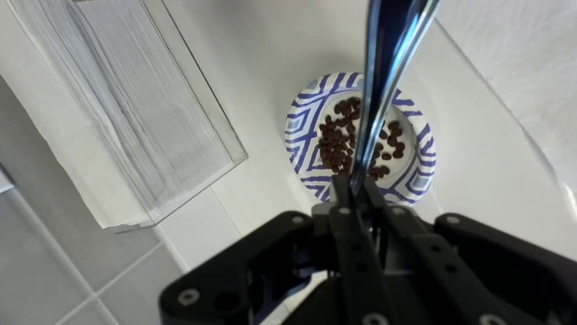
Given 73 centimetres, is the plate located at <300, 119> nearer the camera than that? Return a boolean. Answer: True
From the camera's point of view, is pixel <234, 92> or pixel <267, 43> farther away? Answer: Pixel <234, 92>
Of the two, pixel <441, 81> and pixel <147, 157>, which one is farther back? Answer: Pixel <147, 157>
